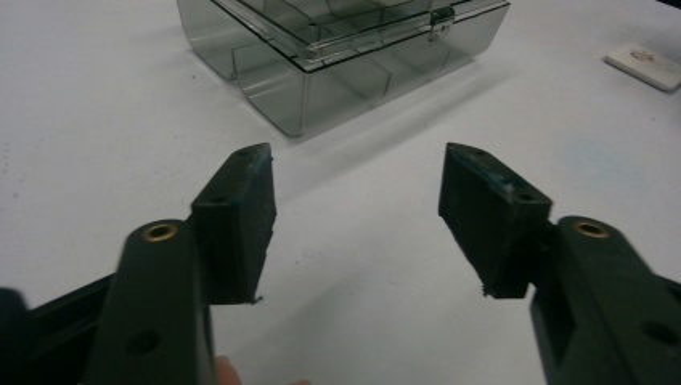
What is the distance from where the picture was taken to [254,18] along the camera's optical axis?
0.524 feet

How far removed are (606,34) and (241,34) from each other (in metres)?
0.378

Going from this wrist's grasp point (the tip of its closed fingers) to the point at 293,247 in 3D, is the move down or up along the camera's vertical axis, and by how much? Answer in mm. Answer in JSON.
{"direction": "down", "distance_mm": 27}

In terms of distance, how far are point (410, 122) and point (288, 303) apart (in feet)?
0.430

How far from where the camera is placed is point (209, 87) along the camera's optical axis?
203 mm

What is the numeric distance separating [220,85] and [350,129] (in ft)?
0.269

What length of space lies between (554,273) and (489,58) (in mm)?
253

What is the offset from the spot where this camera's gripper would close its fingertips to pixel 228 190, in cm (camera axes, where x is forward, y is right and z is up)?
(-2.9, -3.0, -0.4)

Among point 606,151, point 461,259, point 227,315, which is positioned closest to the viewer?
point 227,315

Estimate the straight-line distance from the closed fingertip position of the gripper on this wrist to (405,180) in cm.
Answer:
7.6

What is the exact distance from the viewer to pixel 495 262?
8.1cm

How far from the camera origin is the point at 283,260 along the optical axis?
139mm

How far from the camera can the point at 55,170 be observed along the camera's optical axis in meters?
0.150

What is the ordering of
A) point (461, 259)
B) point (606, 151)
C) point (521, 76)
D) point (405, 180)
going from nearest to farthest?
point (461, 259), point (405, 180), point (606, 151), point (521, 76)

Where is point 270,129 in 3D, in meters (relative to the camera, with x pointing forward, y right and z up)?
(0.188, -0.038, 0.034)

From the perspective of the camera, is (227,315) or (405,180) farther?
(405,180)

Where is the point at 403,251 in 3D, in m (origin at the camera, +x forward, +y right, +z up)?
(0.151, 0.027, -0.025)

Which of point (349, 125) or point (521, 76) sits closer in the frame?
point (349, 125)

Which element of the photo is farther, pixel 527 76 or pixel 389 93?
pixel 527 76

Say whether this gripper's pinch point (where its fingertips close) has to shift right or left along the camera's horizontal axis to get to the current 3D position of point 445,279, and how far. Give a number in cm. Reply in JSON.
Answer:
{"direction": "right", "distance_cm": 3.9}

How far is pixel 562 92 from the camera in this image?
26.1cm

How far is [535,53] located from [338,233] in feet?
0.857

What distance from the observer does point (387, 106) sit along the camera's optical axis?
21.7cm

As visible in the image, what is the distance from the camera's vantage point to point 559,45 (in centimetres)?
31.6

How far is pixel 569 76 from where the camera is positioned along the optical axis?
0.917 ft

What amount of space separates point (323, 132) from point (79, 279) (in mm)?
126

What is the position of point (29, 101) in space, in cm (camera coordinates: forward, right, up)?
(17.4, -15.7, 4.6)
